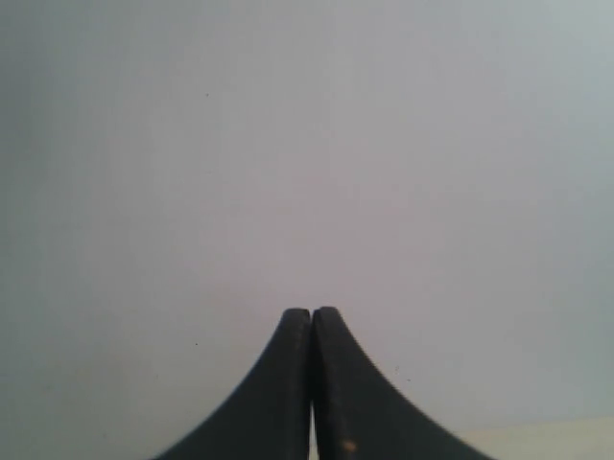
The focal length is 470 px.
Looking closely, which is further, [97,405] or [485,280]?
[97,405]

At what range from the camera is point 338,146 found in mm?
673

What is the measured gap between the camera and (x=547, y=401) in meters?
0.660

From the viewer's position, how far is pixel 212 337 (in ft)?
2.286

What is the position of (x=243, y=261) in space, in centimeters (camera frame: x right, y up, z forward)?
(-9.1, -7.2, 69.0)

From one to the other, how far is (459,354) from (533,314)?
0.115m

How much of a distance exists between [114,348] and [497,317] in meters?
0.554

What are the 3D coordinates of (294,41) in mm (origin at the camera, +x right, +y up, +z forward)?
(-16, 242, 673)

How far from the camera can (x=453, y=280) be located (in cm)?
66.5

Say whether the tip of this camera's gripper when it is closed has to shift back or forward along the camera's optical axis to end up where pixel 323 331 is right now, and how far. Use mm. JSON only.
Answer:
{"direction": "back", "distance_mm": 19}

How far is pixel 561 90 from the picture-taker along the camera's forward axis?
25.20 inches

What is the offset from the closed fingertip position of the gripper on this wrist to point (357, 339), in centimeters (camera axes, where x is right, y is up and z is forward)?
(7.3, -15.0, 55.9)

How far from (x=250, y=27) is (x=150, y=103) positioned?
18.3cm

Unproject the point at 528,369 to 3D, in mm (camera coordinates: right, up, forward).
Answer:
(308, -218, 660)

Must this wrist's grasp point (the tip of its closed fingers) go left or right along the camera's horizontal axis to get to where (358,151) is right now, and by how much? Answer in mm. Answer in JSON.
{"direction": "right", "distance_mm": 73}

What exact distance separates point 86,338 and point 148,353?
95mm

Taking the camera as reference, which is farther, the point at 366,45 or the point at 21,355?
the point at 21,355

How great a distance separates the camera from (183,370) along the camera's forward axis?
0.701 metres

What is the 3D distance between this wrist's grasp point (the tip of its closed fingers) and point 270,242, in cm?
56.9

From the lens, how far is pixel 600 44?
0.635 meters

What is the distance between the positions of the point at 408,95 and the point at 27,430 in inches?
29.72

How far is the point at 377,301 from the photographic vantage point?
0.676 metres

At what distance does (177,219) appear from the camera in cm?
69.5

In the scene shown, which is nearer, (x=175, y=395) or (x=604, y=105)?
(x=604, y=105)

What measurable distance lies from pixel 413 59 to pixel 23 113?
1.880 feet
